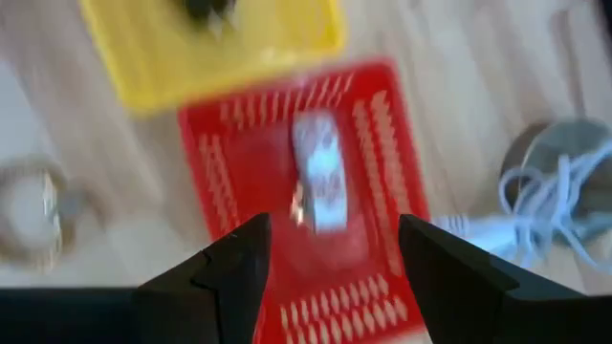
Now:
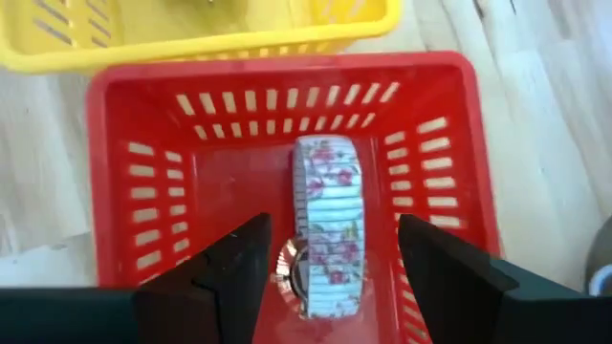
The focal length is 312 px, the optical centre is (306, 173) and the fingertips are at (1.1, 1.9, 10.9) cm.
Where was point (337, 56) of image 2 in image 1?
[309, 73]
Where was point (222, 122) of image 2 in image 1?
[248, 118]
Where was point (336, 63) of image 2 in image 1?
[309, 77]
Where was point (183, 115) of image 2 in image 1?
[226, 119]
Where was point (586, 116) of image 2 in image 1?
[497, 72]
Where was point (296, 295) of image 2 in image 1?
[308, 221]
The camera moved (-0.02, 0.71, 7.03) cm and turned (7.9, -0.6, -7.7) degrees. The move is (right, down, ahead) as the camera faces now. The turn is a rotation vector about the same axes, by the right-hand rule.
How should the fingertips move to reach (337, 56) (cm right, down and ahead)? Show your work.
In image 1: (309, 73)
Lens distortion: small
Without the rotation = (309, 73) rotated by (-7.9, 0.6, 7.7) degrees = (322, 120)
Parallax in y = 120 - 56 = 64 px
Pixels from centre = 120 - 173 = -53 px
Depth = (focal length * move down - pixels from centre * move ahead) / parallax = (312 * 0.71 - (-53) * 7.03) / 64 = (221.52 - (-372.59)) / 64 = 594.11 / 64 = 9.3 cm
Right of the camera = (x - centre x) * depth / focal length = (337 - 306) * 9.3 / 312 = 0.9 cm
Down from the camera = (y - centre y) * depth / focal length = (56 - 173) * 9.3 / 312 = -3.5 cm
Offset = (right, down, depth) - fingertips = (0.9, -3.5, 9.3) - (1.1, 1.9, 10.9) = (-0.2, -5.4, -1.6) cm
If I closed now, would that point be between the fingertips? no
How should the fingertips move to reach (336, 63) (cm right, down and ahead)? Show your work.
In image 1: (309, 77)
Lens distortion: small
Without the rotation = (309, 77) rotated by (-7.9, 0.6, 7.7) degrees = (322, 124)
Parallax in y = 124 - 63 = 61 px
Pixels from centre = 124 - 173 = -49 px
Depth = (focal length * move down - pixels from centre * move ahead) / parallax = (312 * 0.71 - (-49) * 7.03) / 61 = (221.52 - (-344.47)) / 61 = 565.99 / 61 = 9.3 cm
Right of the camera = (x - centre x) * depth / focal length = (336 - 306) * 9.3 / 312 = 0.9 cm
Down from the camera = (y - centre y) * depth / focal length = (63 - 173) * 9.3 / 312 = -3.3 cm
Offset = (right, down, depth) - fingertips = (0.9, -3.3, 9.3) - (1.1, 1.9, 10.9) = (-0.2, -5.2, -1.6) cm
If I closed now, would that point be between the fingertips? no
